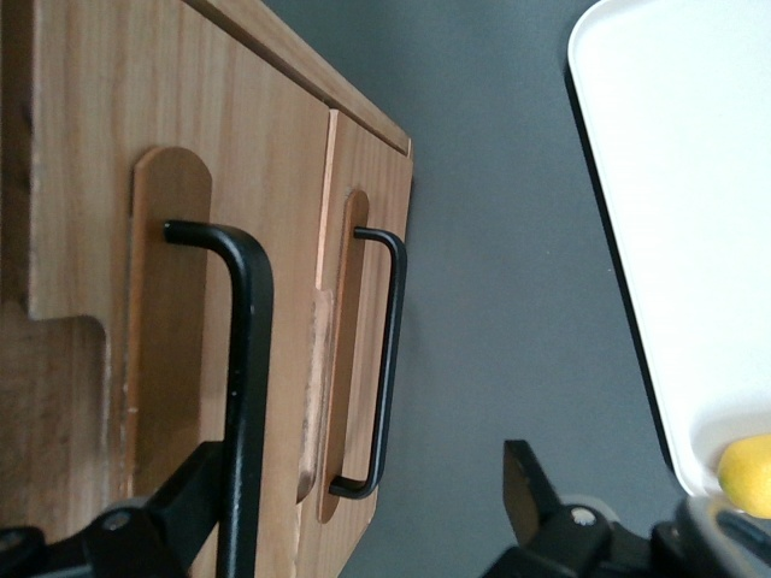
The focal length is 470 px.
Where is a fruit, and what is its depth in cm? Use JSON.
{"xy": [745, 460], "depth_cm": 30.8}
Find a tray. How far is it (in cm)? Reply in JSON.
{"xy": [672, 72], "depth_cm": 32.7}
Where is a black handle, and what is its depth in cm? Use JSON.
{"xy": [343, 487], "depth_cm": 29.3}
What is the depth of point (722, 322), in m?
0.33
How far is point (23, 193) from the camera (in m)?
0.10
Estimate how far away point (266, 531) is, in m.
0.23
